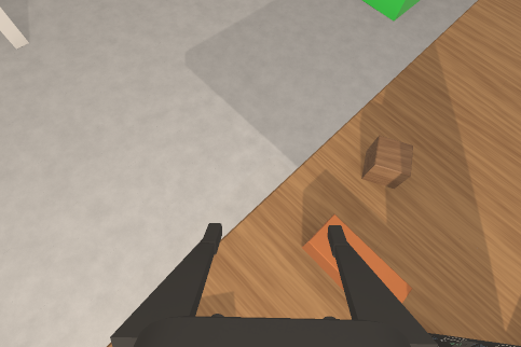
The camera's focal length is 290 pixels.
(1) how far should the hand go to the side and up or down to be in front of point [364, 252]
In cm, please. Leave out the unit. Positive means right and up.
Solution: 8.3, -8.0
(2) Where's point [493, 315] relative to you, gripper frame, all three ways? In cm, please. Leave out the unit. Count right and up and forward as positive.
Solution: 21.8, -15.1, 8.0
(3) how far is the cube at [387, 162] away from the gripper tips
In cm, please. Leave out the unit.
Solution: 19.3
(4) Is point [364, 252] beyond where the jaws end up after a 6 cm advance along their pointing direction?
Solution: yes
